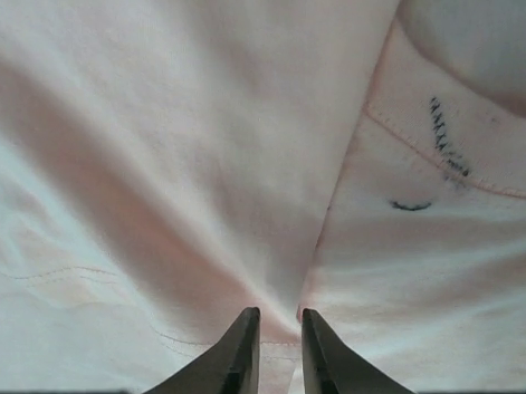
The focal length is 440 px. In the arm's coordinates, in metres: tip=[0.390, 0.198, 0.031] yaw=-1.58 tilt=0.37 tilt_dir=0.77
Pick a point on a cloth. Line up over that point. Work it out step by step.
Cloth: at (405, 164)
Going straight down, the gripper lands at: (292, 287)
Gap right in the picture ≈ 0.034 m
Gap up in the picture ≈ 0.053 m
Picture right, in the arm's axes = (cos(yaw), sin(yaw)) = (cos(-1.58), sin(-1.58)) = (-0.009, -1.000)
Picture up, in the arm's axes = (-sin(yaw), cos(yaw)) = (1.000, -0.009)
Move = gap right · picture right + gap up · picture up = 0.034 · (-0.009, -1.000) + 0.053 · (1.000, -0.009) = (0.053, -0.034) m
Target = tip + move = (0.390, 0.198) + (0.053, -0.034) = (0.443, 0.164) m
Length of the move = √(0.053² + (-0.034)²) = 0.063 m
Already lined up (within 0.02 m)? 0.063 ≥ 0.02, so no
